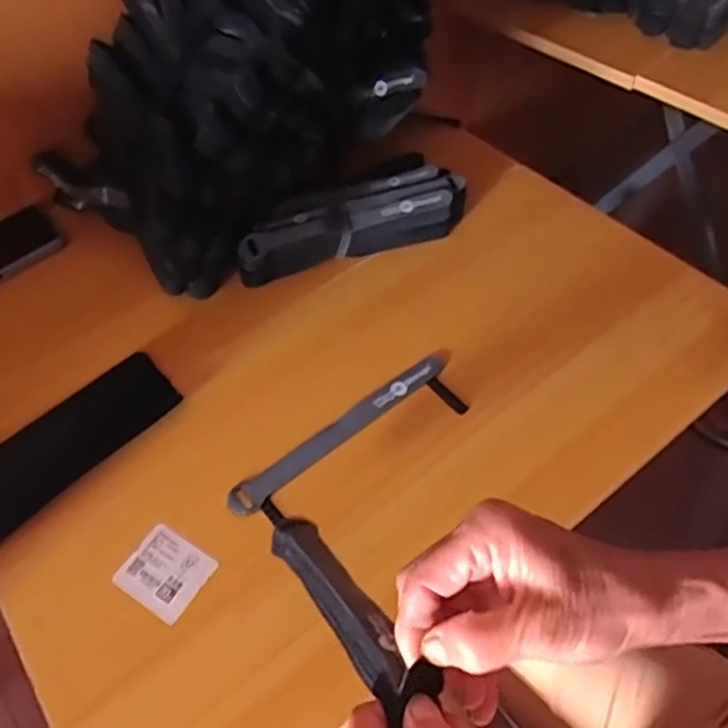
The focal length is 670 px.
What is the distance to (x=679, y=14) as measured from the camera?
0.763 m

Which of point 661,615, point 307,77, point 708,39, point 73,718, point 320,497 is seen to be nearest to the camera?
point 661,615

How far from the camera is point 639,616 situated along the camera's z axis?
0.261 metres

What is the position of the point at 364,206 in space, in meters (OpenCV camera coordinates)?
(0.000, -0.146, 0.620)

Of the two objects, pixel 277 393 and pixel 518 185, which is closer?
pixel 277 393

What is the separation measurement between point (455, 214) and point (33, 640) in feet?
1.592

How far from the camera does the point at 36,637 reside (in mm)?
446

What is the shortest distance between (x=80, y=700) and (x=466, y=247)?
452mm

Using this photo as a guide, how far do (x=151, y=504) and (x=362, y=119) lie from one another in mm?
391

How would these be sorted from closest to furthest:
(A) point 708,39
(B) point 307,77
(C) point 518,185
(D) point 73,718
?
(D) point 73,718 → (B) point 307,77 → (C) point 518,185 → (A) point 708,39

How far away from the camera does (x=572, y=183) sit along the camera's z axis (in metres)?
1.212

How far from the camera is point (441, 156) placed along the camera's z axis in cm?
73.7

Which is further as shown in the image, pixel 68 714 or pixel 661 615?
pixel 68 714

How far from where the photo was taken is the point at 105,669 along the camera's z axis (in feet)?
1.401

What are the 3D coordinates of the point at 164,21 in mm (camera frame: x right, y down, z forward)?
(-174, -298, 581)

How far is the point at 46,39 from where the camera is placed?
624mm

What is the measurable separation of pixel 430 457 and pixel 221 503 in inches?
6.29

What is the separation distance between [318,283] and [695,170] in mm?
693

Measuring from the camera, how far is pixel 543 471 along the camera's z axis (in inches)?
19.44

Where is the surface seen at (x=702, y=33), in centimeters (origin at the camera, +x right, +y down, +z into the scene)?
(38.4, -37.5, 75.7)

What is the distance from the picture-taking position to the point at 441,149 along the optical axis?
73.1cm

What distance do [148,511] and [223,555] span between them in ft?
0.231

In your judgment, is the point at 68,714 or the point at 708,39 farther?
the point at 708,39
